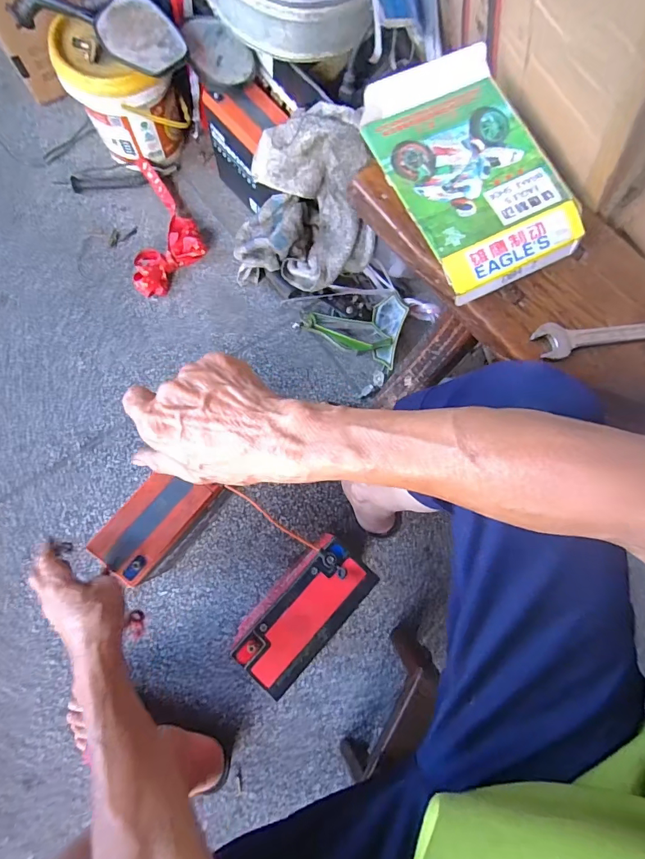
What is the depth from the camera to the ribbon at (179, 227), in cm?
75.5
